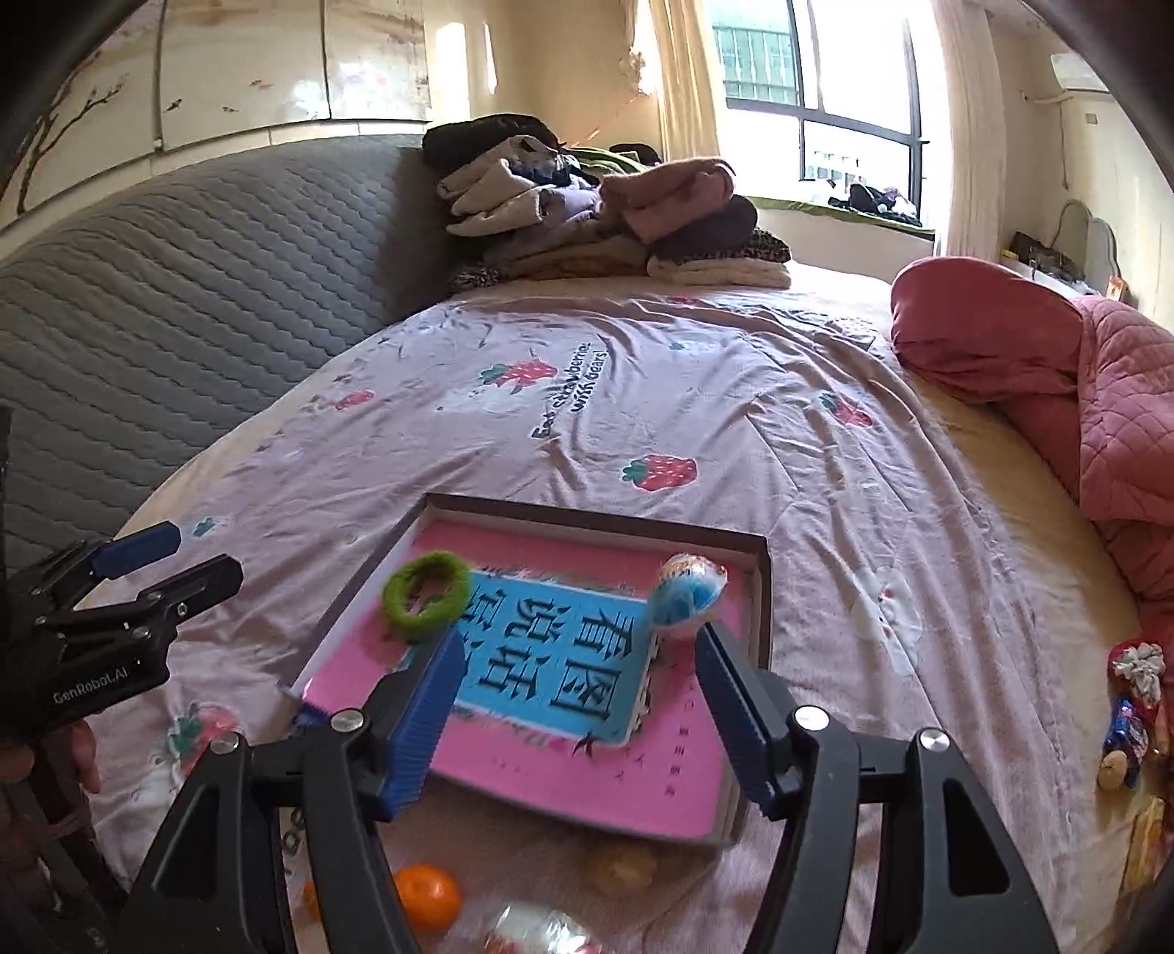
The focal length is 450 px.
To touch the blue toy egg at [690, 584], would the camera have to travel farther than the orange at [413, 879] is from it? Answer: yes
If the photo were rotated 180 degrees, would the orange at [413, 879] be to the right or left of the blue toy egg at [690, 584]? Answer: right
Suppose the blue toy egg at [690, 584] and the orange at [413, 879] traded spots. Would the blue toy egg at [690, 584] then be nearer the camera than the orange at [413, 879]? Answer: yes
